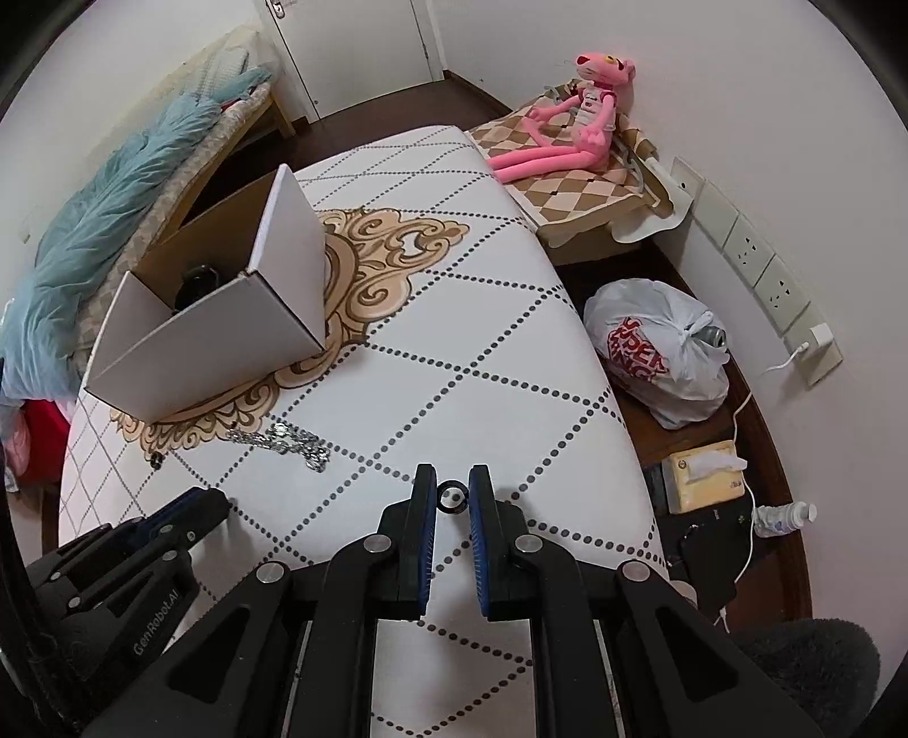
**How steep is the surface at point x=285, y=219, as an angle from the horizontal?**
88°

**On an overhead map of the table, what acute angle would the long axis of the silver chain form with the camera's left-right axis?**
13°

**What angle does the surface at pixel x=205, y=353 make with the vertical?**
1°

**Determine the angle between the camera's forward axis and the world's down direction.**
30°

